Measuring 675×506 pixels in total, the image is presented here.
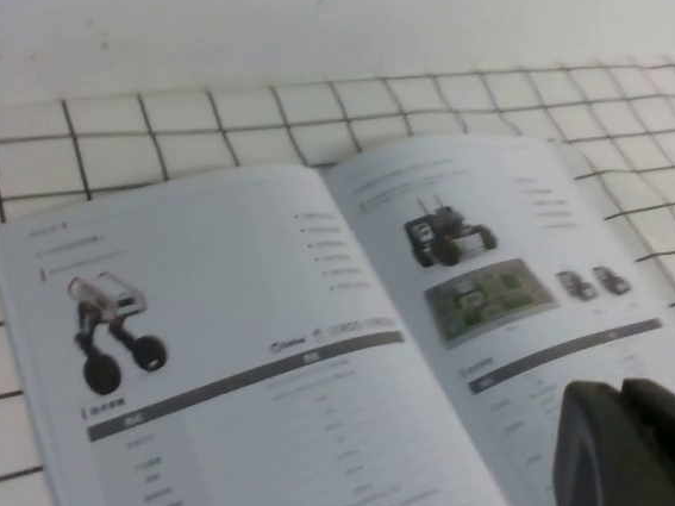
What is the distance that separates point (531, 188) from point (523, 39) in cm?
14.3

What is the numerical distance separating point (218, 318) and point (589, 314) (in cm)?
25.9

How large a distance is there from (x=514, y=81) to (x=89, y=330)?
0.458 metres

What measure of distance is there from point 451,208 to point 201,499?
27.9 cm

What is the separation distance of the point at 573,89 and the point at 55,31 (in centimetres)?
48.0

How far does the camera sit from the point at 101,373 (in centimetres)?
39.5

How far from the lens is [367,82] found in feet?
1.994

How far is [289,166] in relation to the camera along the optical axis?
51.9 cm

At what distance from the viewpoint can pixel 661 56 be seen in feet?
2.540

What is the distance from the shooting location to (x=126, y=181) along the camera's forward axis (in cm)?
47.9

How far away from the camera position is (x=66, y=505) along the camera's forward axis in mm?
356

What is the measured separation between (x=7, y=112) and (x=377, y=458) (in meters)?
0.325

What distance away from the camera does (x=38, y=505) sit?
0.353m

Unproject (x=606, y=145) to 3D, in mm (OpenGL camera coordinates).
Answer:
(247, 99, -667)

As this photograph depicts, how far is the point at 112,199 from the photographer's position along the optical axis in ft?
1.516

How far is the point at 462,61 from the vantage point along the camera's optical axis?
625mm

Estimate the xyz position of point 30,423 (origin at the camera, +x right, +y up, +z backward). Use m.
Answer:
(-0.159, -0.088, -0.374)

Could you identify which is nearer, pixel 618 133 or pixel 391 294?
pixel 391 294

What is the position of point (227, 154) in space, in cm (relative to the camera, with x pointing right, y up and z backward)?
(-7.9, 7.1, -51.7)
